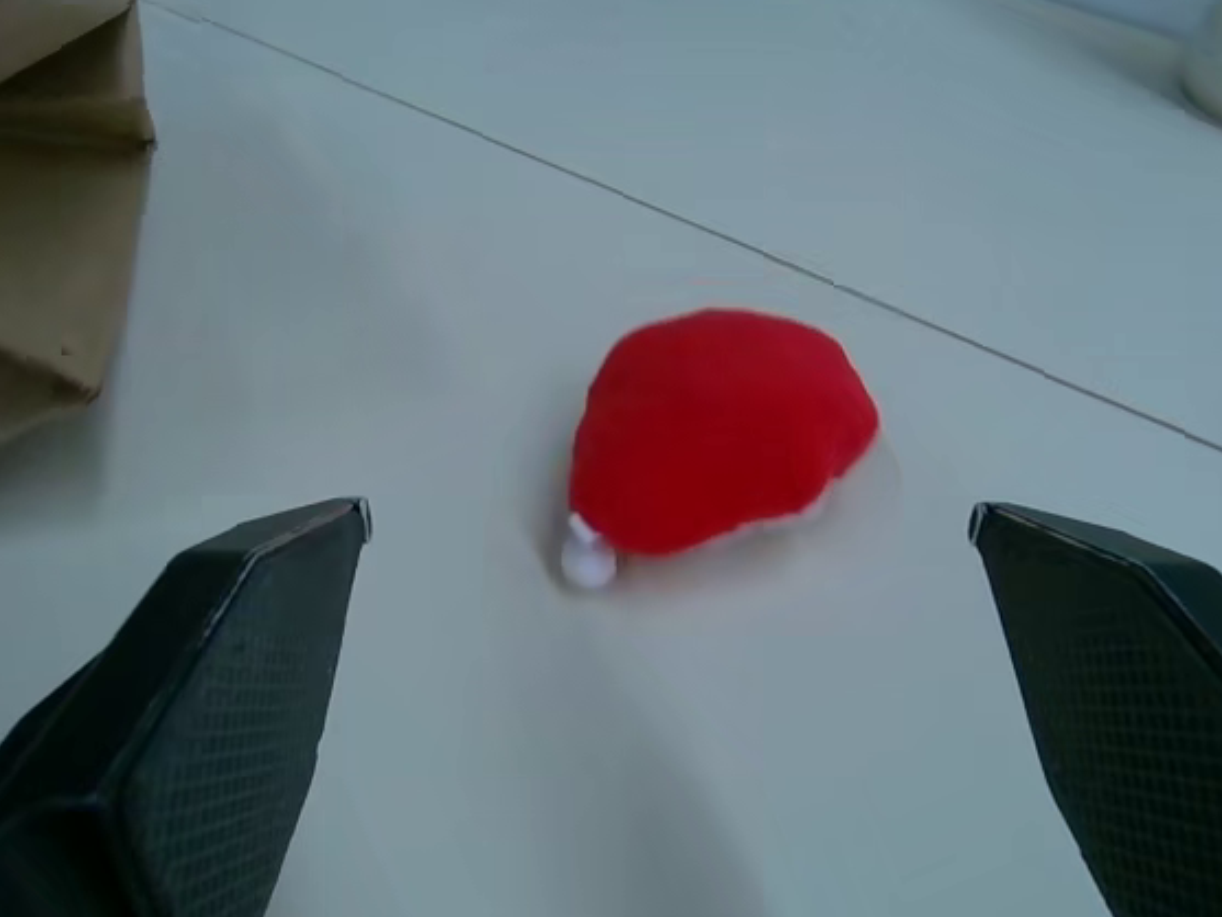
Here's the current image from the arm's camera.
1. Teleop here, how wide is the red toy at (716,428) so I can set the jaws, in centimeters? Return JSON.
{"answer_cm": 4.9}
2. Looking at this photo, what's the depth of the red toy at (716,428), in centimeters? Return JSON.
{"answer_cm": 17.4}
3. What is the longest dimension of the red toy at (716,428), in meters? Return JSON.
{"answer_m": 0.069}
